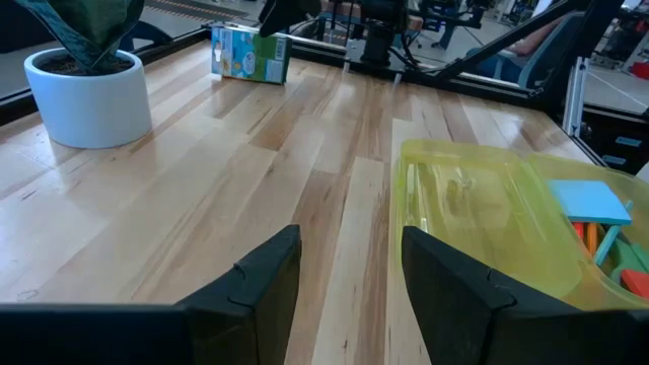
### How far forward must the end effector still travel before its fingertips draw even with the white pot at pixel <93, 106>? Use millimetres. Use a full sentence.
In the gripper's forward direction, the gap from the tips to the white pot at pixel <93, 106> measures 215 millimetres.

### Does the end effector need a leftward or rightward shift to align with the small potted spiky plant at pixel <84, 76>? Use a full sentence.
In the photo, the small potted spiky plant at pixel <84, 76> is found to the left of the gripper.

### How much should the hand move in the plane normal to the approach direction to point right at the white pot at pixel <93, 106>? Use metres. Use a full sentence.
To center the white pot at pixel <93, 106> on the tool axis, the gripper moves 0.230 metres left and 0.020 metres up.

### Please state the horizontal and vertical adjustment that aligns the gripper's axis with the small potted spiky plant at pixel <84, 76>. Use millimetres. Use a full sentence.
The alignment correction needed for the small potted spiky plant at pixel <84, 76> in the gripper's frame is 231 millimetres left and 48 millimetres up.

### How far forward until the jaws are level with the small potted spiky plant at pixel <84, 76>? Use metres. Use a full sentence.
Depth-wise, along the approach, the small potted spiky plant at pixel <84, 76> lies in front of the fingers by 0.214 metres.

